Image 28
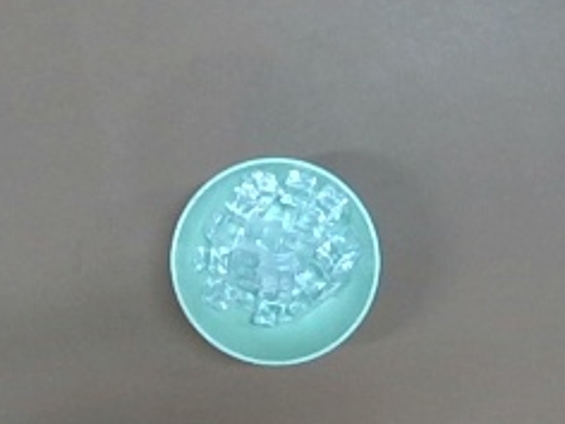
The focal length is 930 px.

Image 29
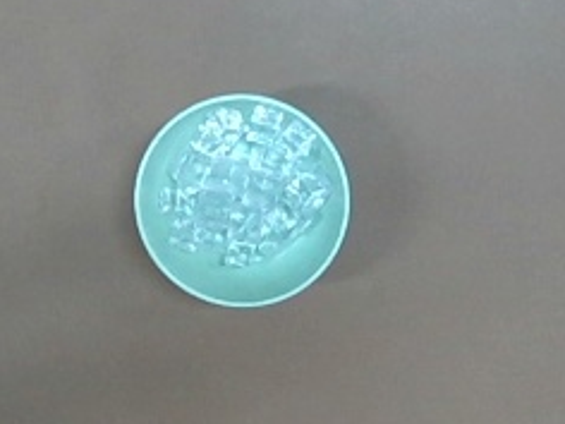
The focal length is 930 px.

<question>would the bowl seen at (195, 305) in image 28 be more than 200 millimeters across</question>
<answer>no</answer>
